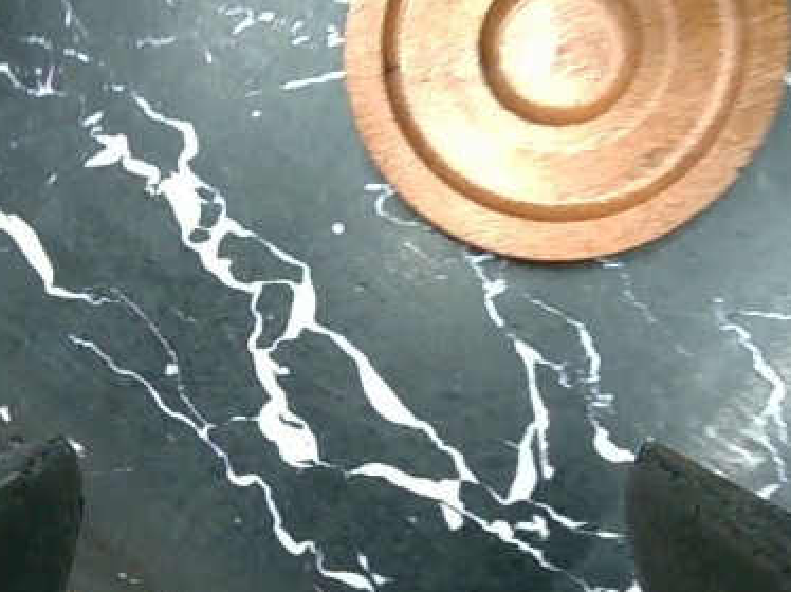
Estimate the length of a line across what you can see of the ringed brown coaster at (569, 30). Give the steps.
True size ≈ 10.9 cm
Opposite edges: (347, 44), (789, 44)
Size in the image = 789 - 347 = 442 px
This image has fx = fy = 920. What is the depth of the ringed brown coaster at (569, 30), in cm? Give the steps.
Depth = focal length * true size / size in the image = 920 * 10.9 / 442 = 22.7 cm
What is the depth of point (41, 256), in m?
0.264
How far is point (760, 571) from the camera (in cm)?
9.9
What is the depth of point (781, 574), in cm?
9.4
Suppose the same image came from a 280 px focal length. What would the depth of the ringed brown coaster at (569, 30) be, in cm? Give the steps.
Depth = focal length * true size / size in the image = 280 * 10.9 / 442 = 6.9 cm
